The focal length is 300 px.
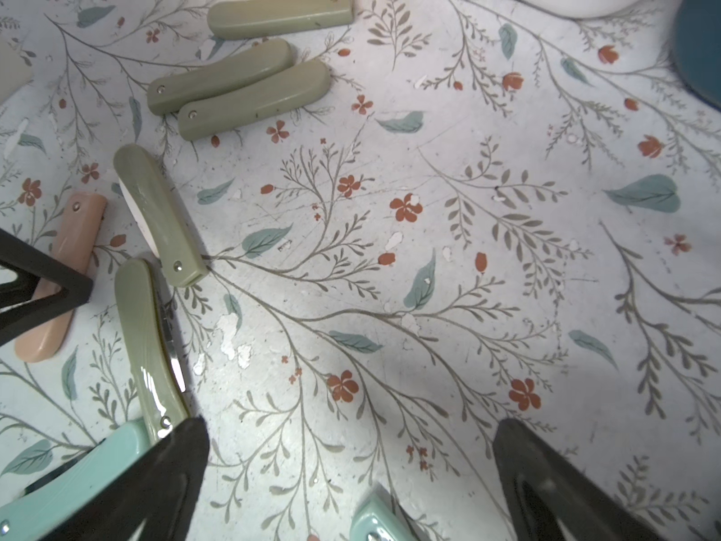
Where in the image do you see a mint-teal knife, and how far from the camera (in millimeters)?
[372,519], 148 millimeters

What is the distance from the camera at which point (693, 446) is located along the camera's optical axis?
14.1 cm

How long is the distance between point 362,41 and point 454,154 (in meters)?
0.097

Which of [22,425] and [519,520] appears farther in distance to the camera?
[22,425]

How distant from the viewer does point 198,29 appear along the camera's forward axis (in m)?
0.214

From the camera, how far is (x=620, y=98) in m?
0.172

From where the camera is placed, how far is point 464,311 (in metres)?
0.161

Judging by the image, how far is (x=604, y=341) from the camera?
0.499ft

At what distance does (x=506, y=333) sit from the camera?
0.516ft

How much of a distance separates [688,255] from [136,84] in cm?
34.9

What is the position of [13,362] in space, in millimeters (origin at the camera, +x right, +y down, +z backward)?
(-215, 53, -181)

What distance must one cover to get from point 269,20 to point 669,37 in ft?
0.787

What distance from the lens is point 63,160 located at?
0.204 m

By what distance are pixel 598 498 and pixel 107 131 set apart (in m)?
0.299

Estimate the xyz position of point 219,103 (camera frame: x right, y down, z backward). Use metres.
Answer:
(-0.090, -0.100, -0.189)

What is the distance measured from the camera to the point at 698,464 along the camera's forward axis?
0.140 m

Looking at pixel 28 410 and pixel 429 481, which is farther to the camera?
pixel 28 410
